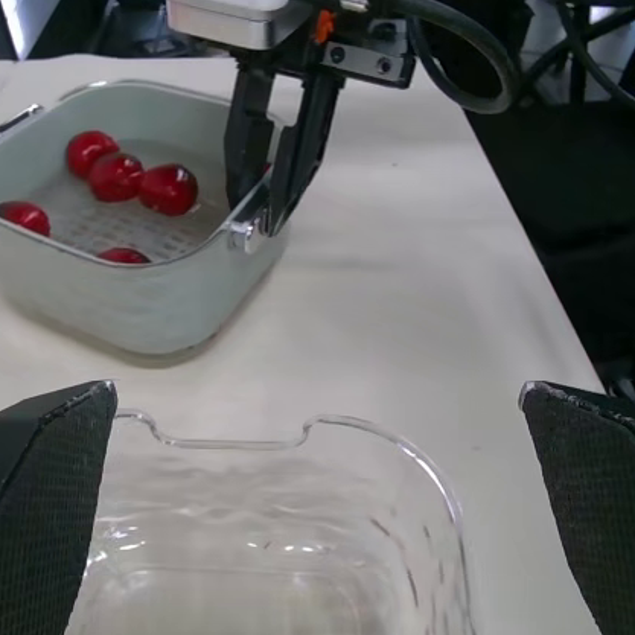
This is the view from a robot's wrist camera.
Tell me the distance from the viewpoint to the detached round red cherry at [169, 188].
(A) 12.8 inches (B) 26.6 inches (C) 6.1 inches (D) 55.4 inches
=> (A) 12.8 inches
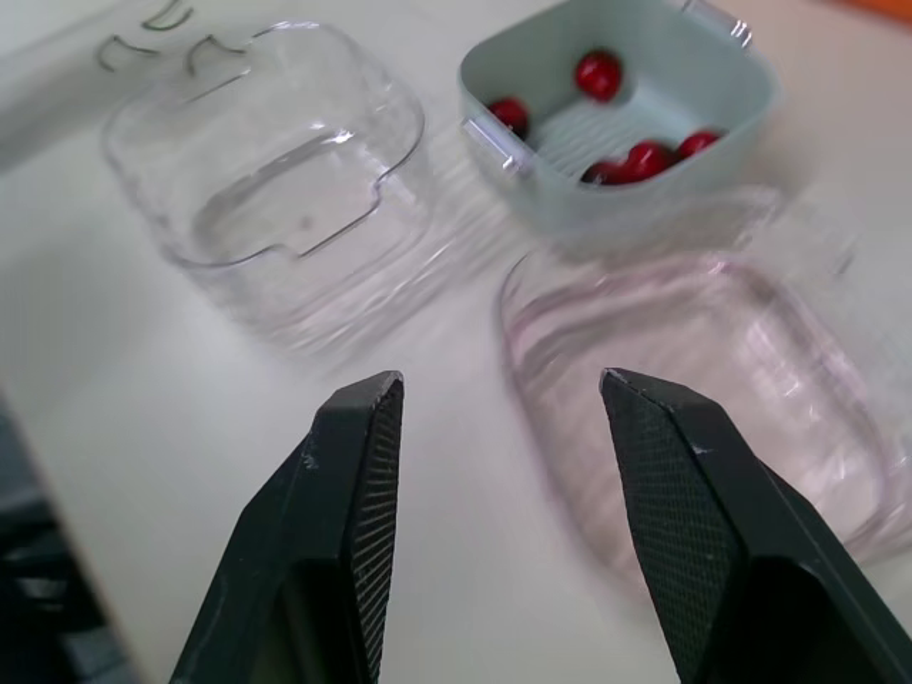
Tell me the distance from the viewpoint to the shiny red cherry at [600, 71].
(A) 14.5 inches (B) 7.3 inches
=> (A) 14.5 inches
